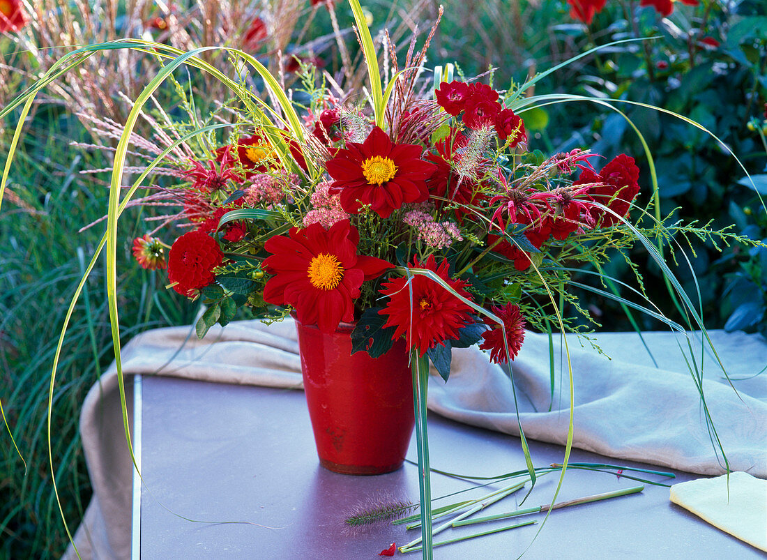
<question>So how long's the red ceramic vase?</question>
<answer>0.19 metres.</answer>
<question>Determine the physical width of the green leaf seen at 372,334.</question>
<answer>0.04 metres.</answer>
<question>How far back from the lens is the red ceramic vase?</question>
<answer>1.21 metres.</answer>
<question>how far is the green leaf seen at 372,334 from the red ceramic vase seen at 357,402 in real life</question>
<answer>0.14 metres.</answer>
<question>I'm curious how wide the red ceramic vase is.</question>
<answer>0.13 metres.</answer>
